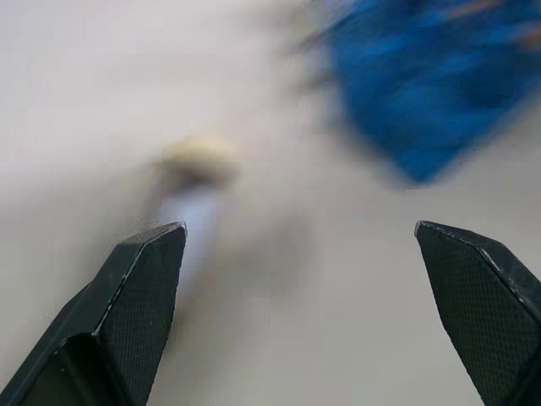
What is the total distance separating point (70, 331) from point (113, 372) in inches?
0.43

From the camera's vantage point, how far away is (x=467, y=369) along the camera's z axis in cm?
7.7

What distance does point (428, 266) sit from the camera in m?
0.095

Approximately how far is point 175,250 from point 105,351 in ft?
0.122

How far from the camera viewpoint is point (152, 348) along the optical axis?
0.244 feet

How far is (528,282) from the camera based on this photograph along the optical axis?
6.4cm

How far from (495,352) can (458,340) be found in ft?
0.046

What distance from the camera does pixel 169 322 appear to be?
0.087m

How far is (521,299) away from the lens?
60 millimetres

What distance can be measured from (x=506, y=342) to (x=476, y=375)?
0.015 metres

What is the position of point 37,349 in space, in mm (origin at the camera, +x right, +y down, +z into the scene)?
(-39, 24, 55)

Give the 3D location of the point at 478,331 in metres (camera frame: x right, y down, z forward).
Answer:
(0.046, 0.028, 0.072)

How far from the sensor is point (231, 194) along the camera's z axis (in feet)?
0.605

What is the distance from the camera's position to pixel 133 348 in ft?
0.216

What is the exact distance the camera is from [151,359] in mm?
74

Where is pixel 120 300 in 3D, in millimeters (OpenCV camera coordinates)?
(-28, 18, 62)
